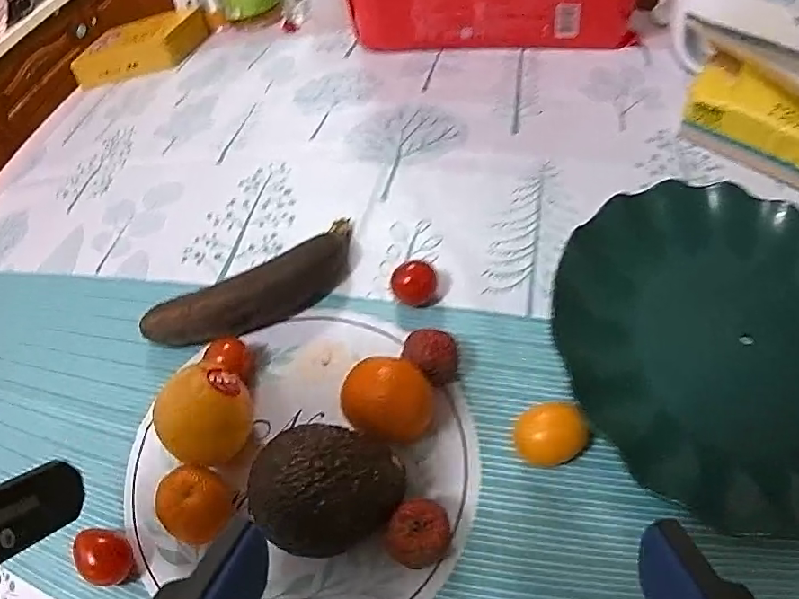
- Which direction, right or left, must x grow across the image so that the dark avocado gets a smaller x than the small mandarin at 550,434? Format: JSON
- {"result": "right"}
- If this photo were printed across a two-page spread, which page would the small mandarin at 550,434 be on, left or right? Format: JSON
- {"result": "right"}
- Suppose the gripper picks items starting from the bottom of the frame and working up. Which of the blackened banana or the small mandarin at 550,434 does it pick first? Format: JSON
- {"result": "the small mandarin"}
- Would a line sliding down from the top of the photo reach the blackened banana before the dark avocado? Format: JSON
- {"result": "yes"}
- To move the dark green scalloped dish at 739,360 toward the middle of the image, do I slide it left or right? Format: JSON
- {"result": "left"}
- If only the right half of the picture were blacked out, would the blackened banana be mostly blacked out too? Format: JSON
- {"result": "no"}
